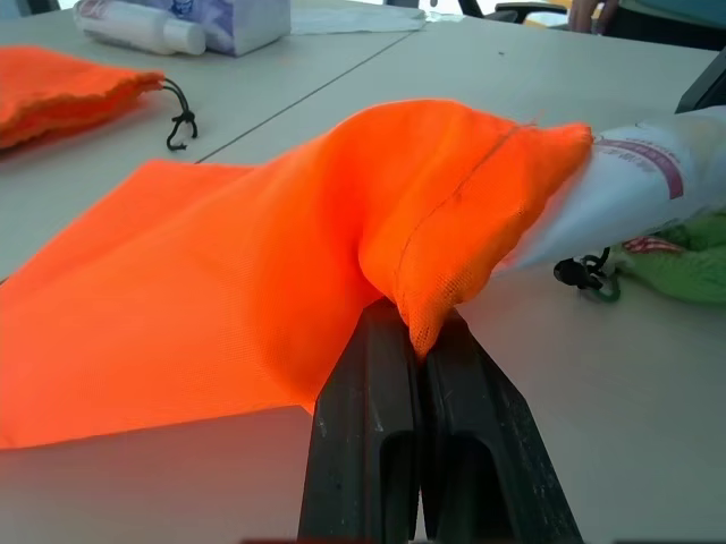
[INFO] the spot at (570, 302) farther than the spot at (442, 379) by: 120 mm
[INFO] depth reading for the spot at (237, 498): 119 mm
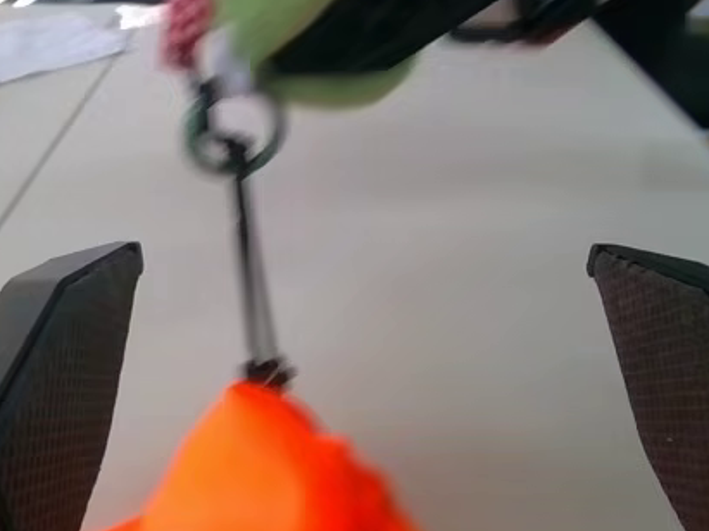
[INFO] depth reading for the spot at (218, 87): 139 mm
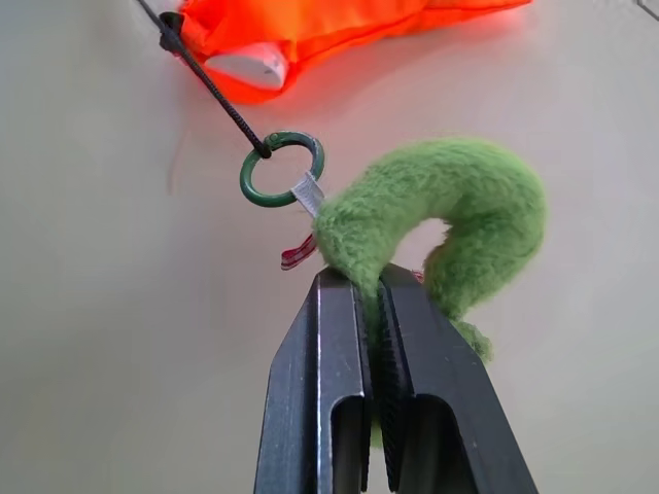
[INFO] depth reading for the spot at (479, 394): 61 mm
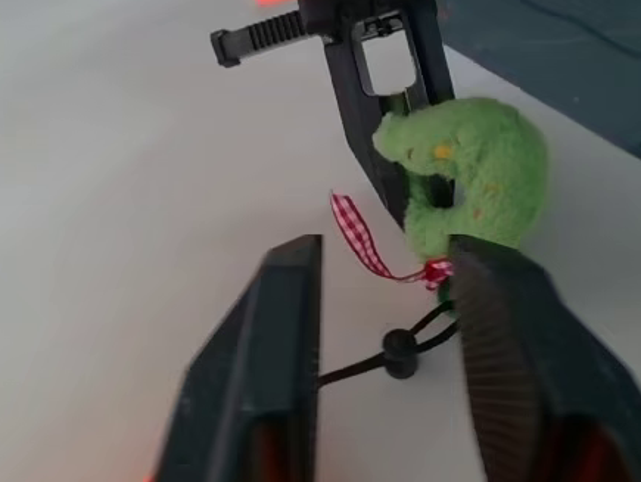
[INFO] depth reading for the spot at (370, 93): 170 mm
